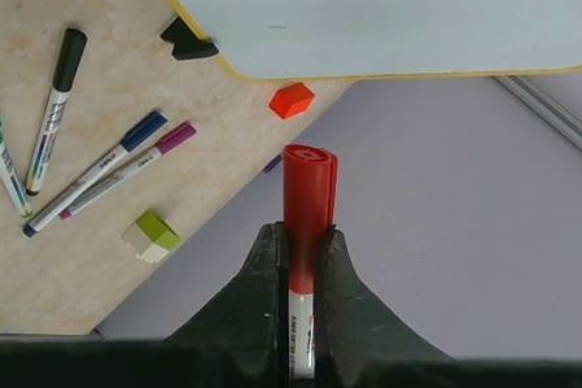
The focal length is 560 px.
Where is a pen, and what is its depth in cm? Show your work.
Position in the image: (152, 122)
Edges: (23, 232), (161, 114)
Size in the image = √((161 − 23)² + (232 − 114)²) = 182 px
Real size ≈ 14.1 cm
Distance = focal length × real size ÷ size in the image = 560 × 14.1 ÷ 182 = 43.4 cm
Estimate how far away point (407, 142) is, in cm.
87.7
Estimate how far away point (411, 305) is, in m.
0.81
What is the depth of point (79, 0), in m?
0.31
